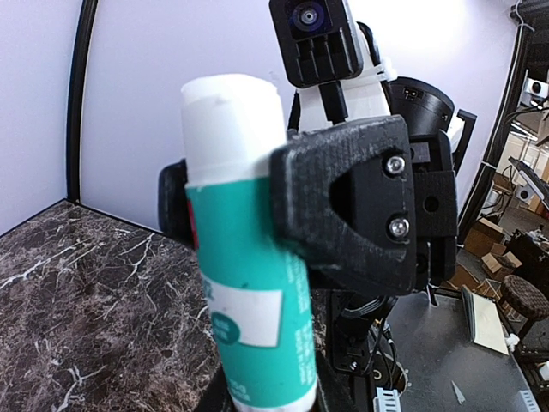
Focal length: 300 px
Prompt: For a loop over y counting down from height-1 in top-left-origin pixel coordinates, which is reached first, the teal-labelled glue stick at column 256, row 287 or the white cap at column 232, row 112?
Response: the teal-labelled glue stick

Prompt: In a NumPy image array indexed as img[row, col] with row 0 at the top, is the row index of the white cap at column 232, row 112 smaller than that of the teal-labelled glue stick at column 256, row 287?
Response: yes

